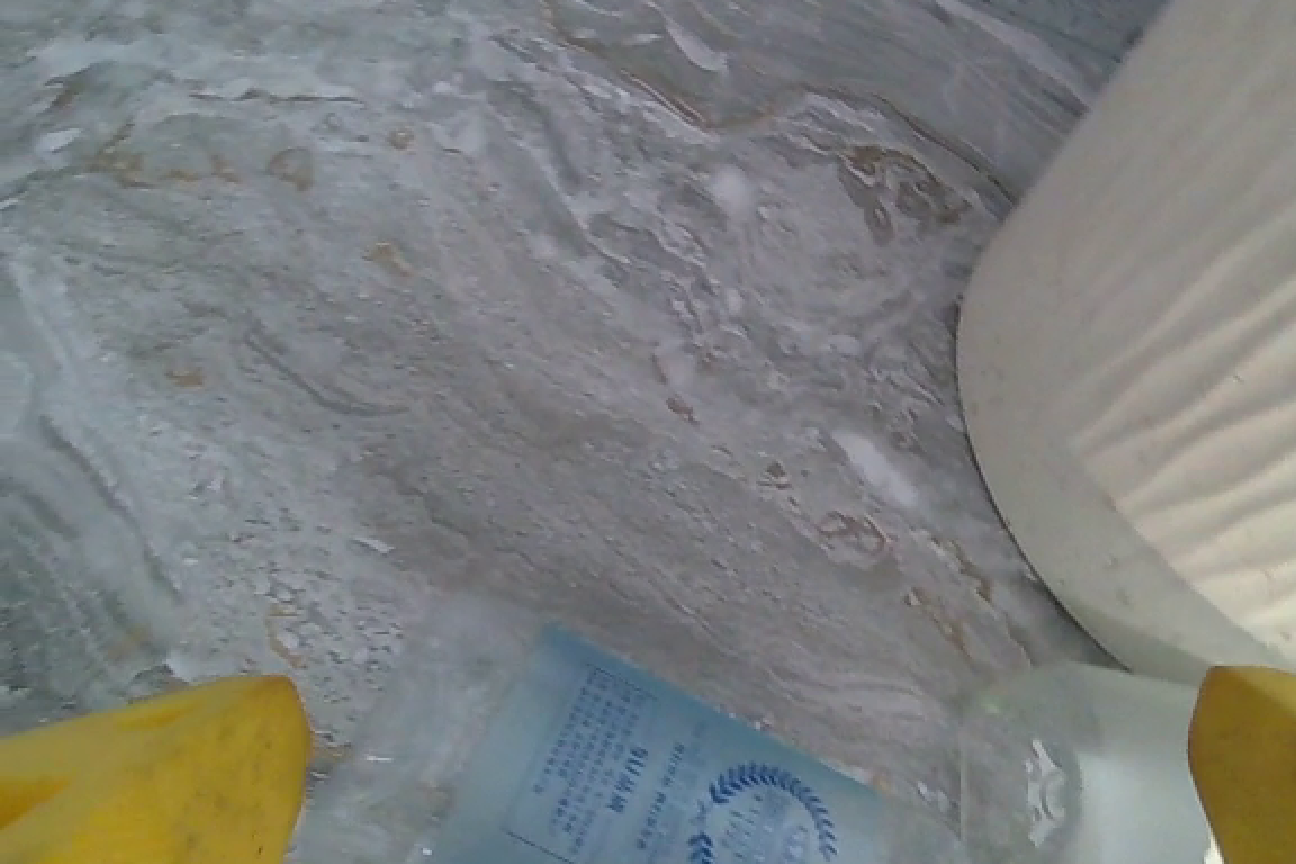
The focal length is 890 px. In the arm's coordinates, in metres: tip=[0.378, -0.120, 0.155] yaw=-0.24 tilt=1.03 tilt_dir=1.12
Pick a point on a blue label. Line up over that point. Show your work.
Blue label: pixel (617, 804)
Spot straight below the gripper: (601, 803)
Offset right in the picture ≈ 0.003 m
Offset up in the picture ≈ 0.001 m
Picture right, in the arm's axes = (cos(yaw), sin(yaw)) = (cos(-0.24), sin(-0.24)) = (0.971, -0.238)
Picture up, in the arm's axes = (-sin(yaw), cos(yaw)) = (0.238, 0.971)
Move = offset right × picture right + offset up × picture up = 0.003 × (0.971, -0.238) + 0.001 × (0.238, 0.971) = (0.003, 0.000) m
New position = tip + move = (0.378, -0.120) + (0.003, 0.000) = (0.381, -0.120) m
Distance to move = √(0.003² + 0.000²) = 0.003 m
Lined up already (within 0.02 m)? 0.003 < 0.02, so yes
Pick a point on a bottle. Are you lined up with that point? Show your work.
Bottle: pixel (527, 781)
Spot straight below the gripper: (601, 803)
Offset right in the picture ≈ -0.014 m
Offset up in the picture ≈ 0.003 m
Picture right, in the arm's axes = (cos(yaw), sin(yaw)) = (cos(-0.24), sin(-0.24)) = (0.971, -0.238)
Picture up, in the arm's axes = (-sin(yaw), cos(yaw)) = (0.238, 0.971)
Move = offset right × picture right + offset up × picture up = -0.014 × (0.971, -0.238) + 0.003 × (0.238, 0.971) = (-0.013, 0.006) m
New position = tip + move = (0.378, -0.120) + (-0.013, 0.006) = (0.365, -0.114) m
Distance to move = √((-0.013)² + 0.006²) = 0.014 m
Lined up (within 0.02 m)? 0.014 < 0.02, so yes
